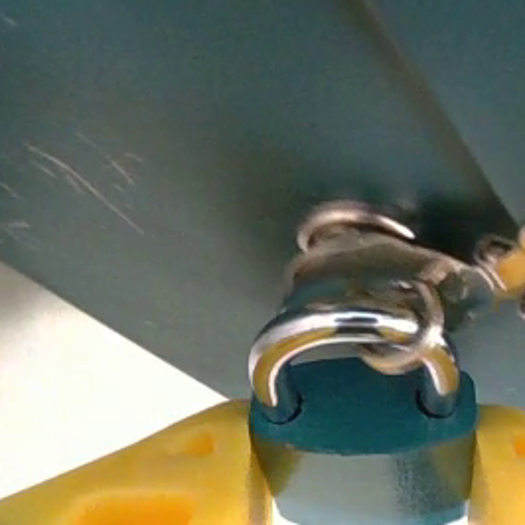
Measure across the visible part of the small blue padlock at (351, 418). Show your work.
Actual span ~ 2.4 cm
Edges: (249, 418), (476, 418)
Span in the image = 476 - 249 = 227 px
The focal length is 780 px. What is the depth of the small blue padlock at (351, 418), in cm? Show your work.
Depth = focal length * actual span / span in the image = 780 * 2.4 / 227 = 8.2 cm
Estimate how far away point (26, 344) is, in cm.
10.8
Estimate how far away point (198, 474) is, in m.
0.073
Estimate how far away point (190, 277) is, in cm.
9.3
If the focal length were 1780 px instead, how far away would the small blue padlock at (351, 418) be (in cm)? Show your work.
Depth = focal length * actual span / span in the image = 1780 * 2.4 / 227 = 18.8 cm
